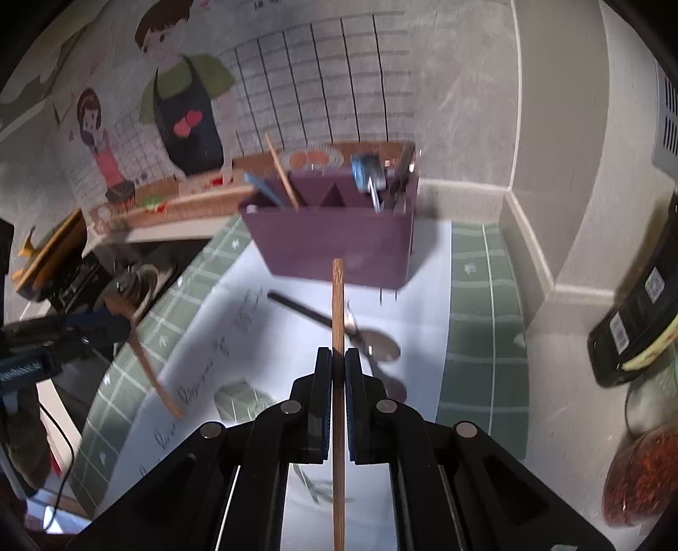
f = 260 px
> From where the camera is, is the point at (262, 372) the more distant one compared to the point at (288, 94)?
nope
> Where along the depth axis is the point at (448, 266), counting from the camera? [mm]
The z-distance from the camera to the point at (448, 266) is 298 mm.
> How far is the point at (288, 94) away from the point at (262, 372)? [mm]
The straight-line distance between the point at (288, 94) and the point at (262, 372) is 364 mm.
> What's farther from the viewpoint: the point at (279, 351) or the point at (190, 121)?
Of the point at (279, 351) and the point at (190, 121), the camera is farther from the point at (190, 121).
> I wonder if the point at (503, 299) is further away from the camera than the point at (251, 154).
nope
